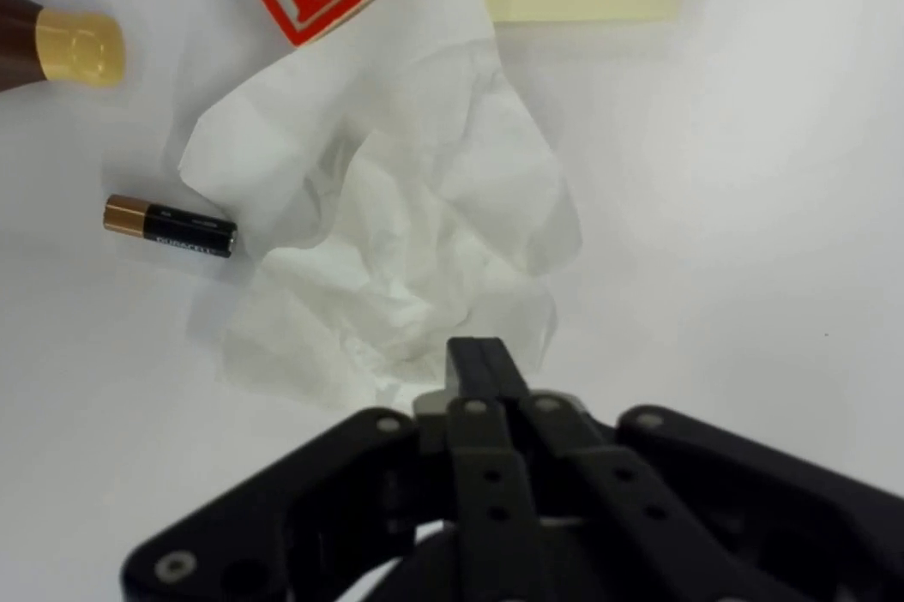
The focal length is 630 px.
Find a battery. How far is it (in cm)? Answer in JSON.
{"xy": [172, 226], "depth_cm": 23.0}
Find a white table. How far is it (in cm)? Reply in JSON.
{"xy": [713, 242], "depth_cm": 24.1}
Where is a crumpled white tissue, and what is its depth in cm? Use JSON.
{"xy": [405, 259], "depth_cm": 22.3}
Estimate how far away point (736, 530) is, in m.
0.107
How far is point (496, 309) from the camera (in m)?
0.229
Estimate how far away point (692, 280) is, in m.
0.247
